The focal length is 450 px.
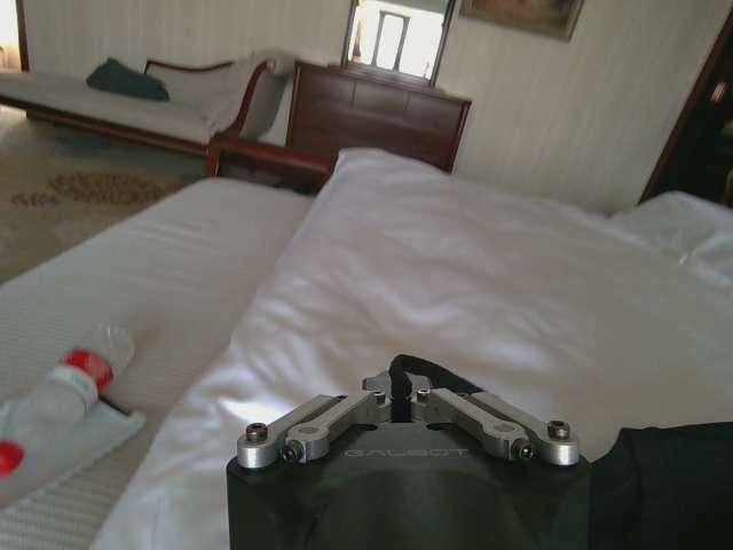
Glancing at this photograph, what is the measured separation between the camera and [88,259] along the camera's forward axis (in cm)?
89.7

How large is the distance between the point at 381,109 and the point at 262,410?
2830 millimetres

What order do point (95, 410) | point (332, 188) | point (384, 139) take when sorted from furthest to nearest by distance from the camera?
point (384, 139) → point (332, 188) → point (95, 410)

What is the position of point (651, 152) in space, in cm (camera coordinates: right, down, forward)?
(212.7, -95.0, 336.5)

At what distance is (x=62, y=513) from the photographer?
1.407 feet

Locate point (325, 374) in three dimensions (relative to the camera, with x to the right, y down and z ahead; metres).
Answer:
(-0.040, 0.091, 0.434)

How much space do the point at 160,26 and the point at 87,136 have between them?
967 millimetres

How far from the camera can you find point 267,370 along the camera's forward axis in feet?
1.43

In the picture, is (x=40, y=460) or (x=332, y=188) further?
(x=332, y=188)

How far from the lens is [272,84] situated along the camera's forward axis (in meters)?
2.84

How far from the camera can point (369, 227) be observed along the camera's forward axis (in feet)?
2.98

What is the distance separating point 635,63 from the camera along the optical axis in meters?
3.14

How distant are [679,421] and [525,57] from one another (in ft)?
10.62

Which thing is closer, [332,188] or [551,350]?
[551,350]

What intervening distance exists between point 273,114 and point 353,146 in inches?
24.96

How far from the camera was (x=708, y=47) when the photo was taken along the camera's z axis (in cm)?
307.6

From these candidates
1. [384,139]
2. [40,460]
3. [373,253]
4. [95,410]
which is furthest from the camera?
[384,139]

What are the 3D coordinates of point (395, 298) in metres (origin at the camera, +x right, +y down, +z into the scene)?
(0.038, 0.026, 0.622)

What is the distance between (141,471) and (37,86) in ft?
10.83

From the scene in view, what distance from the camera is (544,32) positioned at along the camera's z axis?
121.78 inches

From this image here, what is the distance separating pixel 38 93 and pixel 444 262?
122.32 inches

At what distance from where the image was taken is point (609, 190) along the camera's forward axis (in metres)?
3.49

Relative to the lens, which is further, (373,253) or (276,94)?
(276,94)
